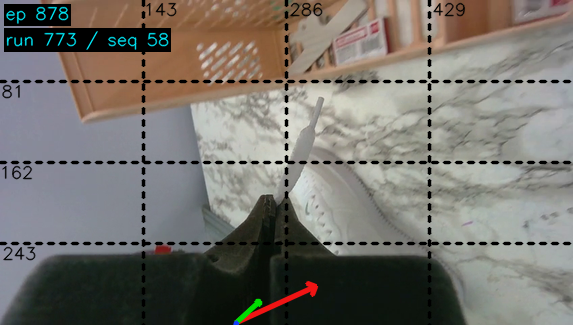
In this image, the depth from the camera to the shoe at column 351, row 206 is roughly 35.1 centimetres.
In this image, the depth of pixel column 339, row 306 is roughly 3.0 centimetres.
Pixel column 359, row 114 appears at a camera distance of 36.8 centimetres.
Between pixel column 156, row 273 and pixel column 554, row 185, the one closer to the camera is pixel column 156, row 273.
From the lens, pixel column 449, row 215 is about 31.8 centimetres away.
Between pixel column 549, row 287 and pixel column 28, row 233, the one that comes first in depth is pixel column 549, row 287.
